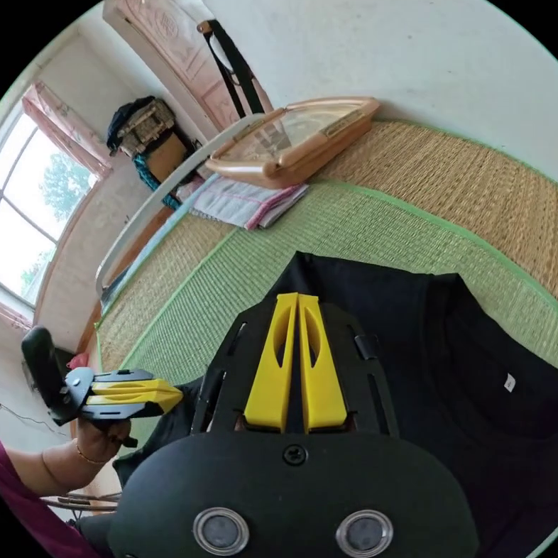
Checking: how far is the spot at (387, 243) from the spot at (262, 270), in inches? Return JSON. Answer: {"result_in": 7.8}
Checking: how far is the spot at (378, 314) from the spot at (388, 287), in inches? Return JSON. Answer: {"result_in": 1.3}
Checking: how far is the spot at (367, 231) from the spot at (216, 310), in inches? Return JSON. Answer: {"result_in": 10.8}
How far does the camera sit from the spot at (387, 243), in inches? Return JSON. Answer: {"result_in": 9.7}
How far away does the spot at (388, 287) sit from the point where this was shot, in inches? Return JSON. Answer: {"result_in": 8.0}
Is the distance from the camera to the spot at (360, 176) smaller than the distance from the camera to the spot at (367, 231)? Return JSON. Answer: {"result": false}
